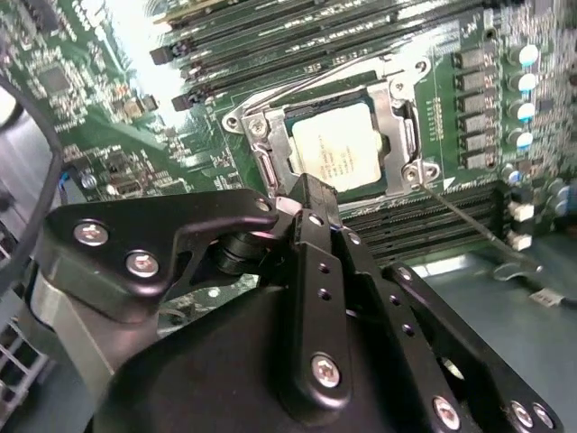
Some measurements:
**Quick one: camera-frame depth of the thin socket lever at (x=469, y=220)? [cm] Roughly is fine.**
21

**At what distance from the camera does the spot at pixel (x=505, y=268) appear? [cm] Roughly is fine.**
21

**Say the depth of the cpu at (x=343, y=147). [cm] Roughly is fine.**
18

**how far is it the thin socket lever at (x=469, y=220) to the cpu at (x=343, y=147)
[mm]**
89

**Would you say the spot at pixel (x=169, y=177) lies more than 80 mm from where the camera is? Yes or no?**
Yes.

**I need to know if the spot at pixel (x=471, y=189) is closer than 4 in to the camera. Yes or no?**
No.

